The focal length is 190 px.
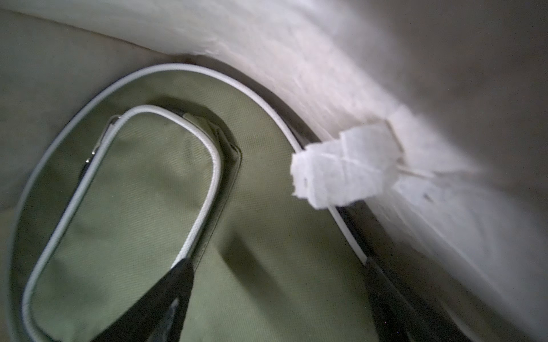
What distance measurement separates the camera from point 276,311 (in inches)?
4.07

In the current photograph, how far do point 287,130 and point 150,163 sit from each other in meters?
0.087

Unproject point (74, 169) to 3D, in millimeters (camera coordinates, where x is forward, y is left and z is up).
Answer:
(130, 135, -4)

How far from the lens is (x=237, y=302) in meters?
0.108

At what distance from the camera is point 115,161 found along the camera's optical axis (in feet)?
0.398

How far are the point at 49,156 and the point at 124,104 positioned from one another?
0.062m

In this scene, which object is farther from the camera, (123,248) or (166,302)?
(123,248)

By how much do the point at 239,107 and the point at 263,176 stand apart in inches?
1.73

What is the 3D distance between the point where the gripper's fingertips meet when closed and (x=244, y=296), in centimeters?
2.8

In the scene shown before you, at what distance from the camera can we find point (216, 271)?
0.111 metres

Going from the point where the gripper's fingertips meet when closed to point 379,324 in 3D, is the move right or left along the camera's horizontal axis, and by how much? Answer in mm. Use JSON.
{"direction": "right", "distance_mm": 43}

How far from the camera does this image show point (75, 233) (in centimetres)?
12.0

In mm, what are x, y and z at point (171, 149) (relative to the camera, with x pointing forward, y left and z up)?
(118, 63, 8)

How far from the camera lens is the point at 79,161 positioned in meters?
0.130

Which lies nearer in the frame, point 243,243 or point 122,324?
point 122,324

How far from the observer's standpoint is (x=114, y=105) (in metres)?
0.131

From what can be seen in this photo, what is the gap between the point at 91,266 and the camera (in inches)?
4.64

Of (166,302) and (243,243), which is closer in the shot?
(166,302)

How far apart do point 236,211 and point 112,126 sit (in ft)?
0.318

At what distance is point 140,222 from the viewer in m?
0.117

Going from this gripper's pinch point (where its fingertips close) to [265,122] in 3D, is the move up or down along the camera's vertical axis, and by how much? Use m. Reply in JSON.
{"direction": "up", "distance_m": 0.075}

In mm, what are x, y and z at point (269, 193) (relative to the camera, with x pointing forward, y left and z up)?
(115, 2, -17)

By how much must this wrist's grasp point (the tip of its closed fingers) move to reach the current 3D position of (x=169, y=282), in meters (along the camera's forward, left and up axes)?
(-0.012, 0.045, 0.003)

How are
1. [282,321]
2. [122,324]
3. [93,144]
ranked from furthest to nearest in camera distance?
[93,144] > [282,321] > [122,324]

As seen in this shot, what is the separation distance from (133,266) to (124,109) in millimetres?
95

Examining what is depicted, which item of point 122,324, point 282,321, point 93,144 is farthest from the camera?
point 93,144

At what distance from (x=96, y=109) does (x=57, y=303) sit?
0.116 m
